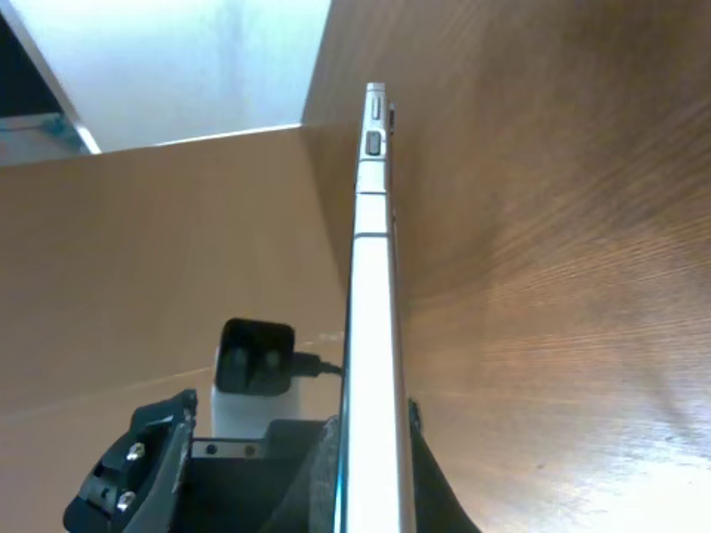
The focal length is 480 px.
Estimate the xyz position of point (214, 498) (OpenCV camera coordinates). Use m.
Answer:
(-0.069, 0.113, 0.238)

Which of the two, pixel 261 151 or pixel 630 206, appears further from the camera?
pixel 261 151

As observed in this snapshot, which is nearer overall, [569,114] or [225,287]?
[569,114]

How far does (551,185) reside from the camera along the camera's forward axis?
30.6cm

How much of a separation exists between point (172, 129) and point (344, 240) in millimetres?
356

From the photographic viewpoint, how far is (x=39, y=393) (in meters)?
0.757

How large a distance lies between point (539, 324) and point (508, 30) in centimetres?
20.7

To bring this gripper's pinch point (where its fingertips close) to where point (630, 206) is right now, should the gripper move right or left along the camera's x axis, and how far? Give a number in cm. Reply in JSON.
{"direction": "right", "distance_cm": 14.4}

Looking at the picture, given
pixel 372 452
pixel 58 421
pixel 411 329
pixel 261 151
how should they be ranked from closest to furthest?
pixel 372 452 → pixel 411 329 → pixel 58 421 → pixel 261 151

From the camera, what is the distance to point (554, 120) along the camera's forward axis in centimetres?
29.2

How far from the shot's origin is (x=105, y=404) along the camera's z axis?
0.771 m

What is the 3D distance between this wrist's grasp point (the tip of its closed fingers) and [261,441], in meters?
0.180

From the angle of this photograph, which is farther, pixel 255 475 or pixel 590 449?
pixel 590 449

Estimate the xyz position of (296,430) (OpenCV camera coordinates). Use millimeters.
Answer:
(-31, 89, 262)

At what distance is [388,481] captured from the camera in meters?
0.064

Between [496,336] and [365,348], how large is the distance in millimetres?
352

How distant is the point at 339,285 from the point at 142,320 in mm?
336

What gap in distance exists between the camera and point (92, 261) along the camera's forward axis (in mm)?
819

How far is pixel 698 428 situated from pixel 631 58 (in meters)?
0.192

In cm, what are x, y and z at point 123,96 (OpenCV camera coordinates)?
(-34.4, -25.2, 72.9)

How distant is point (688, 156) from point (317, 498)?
23.5 centimetres

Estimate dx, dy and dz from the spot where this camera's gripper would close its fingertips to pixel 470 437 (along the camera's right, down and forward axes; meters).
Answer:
(0.115, 0.143, 0.398)

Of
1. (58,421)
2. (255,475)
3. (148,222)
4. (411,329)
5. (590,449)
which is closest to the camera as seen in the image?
(255,475)

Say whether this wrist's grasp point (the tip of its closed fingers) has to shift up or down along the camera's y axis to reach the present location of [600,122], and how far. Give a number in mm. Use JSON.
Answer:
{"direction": "up", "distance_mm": 115}

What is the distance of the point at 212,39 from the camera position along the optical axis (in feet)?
2.144

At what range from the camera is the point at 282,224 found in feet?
2.923

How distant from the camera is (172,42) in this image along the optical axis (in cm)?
64.4
